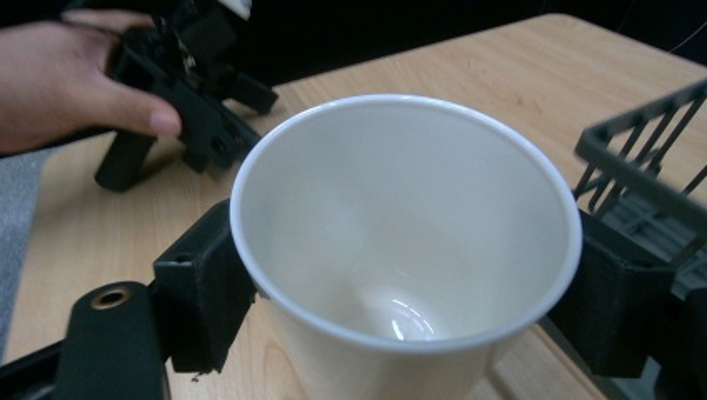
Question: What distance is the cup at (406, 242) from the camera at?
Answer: 133 mm

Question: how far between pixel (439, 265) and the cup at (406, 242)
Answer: 14 mm

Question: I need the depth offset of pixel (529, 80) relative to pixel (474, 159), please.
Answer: 262 mm

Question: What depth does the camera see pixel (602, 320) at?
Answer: 68 mm

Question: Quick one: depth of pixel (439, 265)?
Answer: 129 mm

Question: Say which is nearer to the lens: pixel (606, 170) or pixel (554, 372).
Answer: pixel (606, 170)

